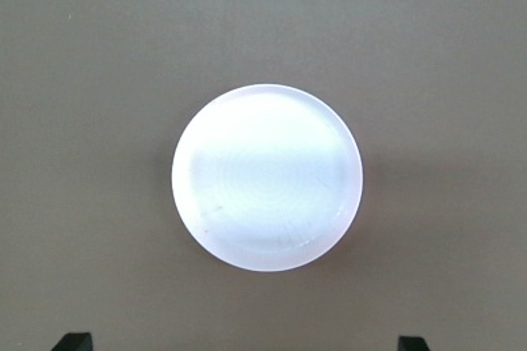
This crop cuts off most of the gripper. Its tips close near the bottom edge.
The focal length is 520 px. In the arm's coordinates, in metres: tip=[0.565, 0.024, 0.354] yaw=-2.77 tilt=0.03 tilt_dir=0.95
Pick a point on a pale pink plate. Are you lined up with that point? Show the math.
Pale pink plate: pixel (267, 176)
Where the gripper would land: (278, 174)
Error right in the image ≈ -0.012 m
Error up in the image ≈ -0.003 m
Image right, in the arm's axes = (cos(yaw), sin(yaw)) = (cos(-2.77), sin(-2.77)) = (-0.932, -0.363)
Image up, in the arm's axes = (-sin(yaw), cos(yaw)) = (0.363, -0.932)
Move = error right × image right + error up × image up = -0.012 × (-0.932, -0.363) + (-0.003) × (0.363, -0.932) = (0.010, 0.007) m
New position = tip + move = (0.565, 0.024) + (0.010, 0.007) = (0.575, 0.031) m
Length of the move = √(0.010² + 0.007²) = 0.012 m
Lined up (within 0.02 m)? 0.012 < 0.02, so yes
